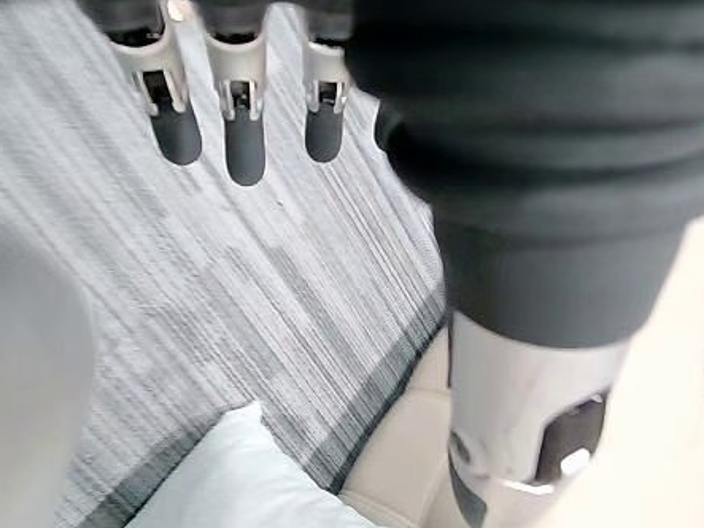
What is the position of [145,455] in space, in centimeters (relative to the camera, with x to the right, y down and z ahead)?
(-24.8, 22.8, 56.0)

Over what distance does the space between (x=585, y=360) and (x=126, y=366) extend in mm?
575

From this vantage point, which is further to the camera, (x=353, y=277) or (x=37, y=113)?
(x=353, y=277)

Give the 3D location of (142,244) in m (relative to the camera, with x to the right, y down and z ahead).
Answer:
(-0.257, -0.025, 0.571)

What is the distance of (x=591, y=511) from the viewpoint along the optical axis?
1.795 ft

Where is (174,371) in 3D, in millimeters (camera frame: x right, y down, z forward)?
(-225, 134, 590)

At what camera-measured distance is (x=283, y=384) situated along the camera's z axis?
701 millimetres

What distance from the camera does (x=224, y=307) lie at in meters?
0.64

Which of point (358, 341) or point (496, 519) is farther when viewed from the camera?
point (358, 341)

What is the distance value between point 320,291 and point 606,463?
43.1 cm

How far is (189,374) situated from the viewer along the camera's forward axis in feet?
1.98

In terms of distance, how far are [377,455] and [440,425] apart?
11.3 centimetres

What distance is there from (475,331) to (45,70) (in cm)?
59.7

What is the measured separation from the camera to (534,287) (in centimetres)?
6.7

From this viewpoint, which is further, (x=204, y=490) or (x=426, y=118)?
(x=204, y=490)

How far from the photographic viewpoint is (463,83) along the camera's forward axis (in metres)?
0.06

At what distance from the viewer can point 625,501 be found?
561 mm

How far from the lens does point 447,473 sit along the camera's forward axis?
25.80 inches

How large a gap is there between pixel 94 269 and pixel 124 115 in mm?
188

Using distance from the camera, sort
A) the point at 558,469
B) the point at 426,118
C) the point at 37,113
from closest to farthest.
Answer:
the point at 426,118
the point at 558,469
the point at 37,113

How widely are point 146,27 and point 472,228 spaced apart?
0.314ft

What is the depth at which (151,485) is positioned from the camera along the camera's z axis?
1.846ft

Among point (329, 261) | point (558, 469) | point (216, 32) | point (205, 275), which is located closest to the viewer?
point (558, 469)
